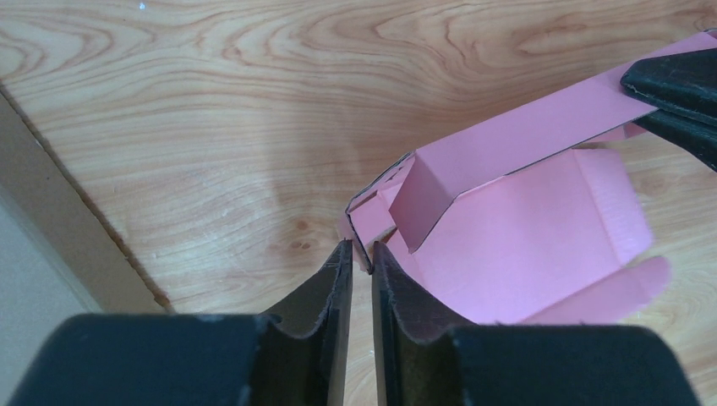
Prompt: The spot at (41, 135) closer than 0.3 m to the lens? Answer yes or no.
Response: Yes.

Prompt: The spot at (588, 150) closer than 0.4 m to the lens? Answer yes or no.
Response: Yes.

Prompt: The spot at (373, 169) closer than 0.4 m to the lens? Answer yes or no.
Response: Yes.

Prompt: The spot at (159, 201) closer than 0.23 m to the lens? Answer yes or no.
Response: Yes.

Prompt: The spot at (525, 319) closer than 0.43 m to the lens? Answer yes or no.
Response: Yes.

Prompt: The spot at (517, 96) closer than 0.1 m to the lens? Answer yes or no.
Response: No.

